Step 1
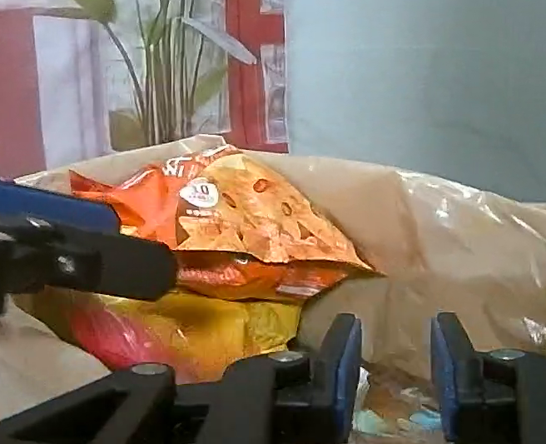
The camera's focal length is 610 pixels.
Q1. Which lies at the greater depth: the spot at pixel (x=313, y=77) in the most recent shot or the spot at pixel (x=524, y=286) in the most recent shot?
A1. The spot at pixel (x=313, y=77) in the most recent shot.

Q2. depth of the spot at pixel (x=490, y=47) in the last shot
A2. 119.6 cm.

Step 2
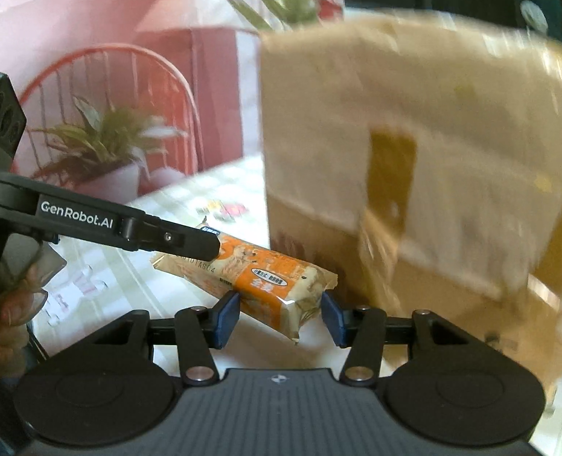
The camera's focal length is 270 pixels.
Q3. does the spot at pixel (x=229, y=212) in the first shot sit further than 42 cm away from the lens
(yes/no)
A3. No.

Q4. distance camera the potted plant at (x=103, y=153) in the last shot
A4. 41.7 cm.

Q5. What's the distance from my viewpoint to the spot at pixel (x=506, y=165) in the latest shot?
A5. 8.9 cm.

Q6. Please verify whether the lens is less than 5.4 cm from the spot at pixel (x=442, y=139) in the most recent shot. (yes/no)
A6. No.

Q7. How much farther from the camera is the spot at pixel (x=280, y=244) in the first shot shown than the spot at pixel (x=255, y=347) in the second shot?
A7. 9.5 cm.

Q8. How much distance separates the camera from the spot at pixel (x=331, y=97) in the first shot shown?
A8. 120.6 cm.

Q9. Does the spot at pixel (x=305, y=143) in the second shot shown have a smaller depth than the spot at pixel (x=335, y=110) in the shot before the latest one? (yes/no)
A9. Yes.

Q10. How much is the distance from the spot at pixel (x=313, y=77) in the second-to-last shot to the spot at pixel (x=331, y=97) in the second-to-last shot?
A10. 5.5 cm.

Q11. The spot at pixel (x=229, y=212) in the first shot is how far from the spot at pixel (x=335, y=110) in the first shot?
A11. 95.8 cm.

